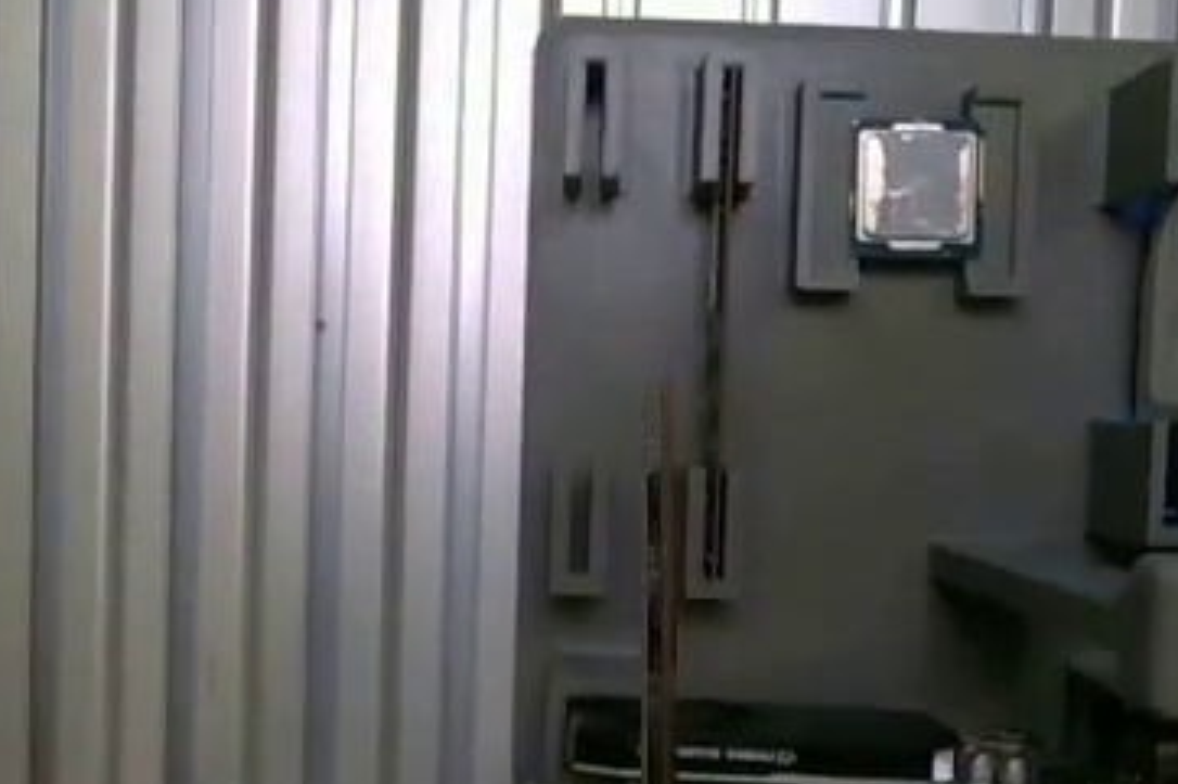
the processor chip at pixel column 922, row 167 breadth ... 3.3 cm
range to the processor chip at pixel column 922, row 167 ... 34.4 cm
